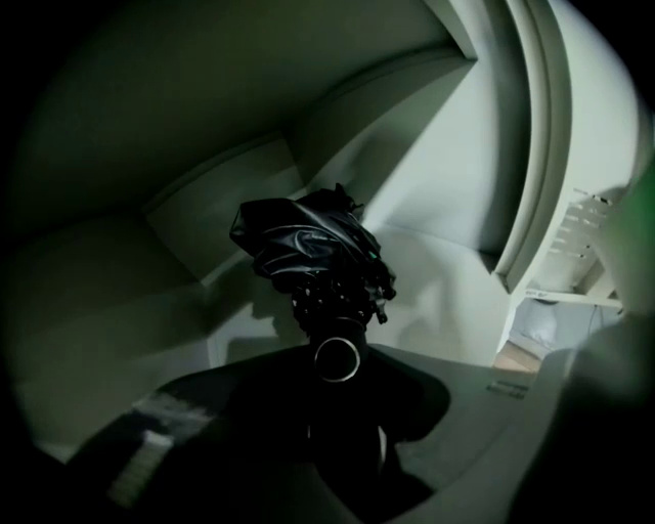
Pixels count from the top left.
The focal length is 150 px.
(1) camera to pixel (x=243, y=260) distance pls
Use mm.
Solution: about 292 mm
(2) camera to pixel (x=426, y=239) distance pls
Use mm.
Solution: about 175 mm
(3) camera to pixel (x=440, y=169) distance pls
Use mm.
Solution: about 123 mm
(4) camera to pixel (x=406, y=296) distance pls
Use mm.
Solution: about 132 mm
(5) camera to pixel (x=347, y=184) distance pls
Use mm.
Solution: about 240 mm
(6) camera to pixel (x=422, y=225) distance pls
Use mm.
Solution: about 180 mm
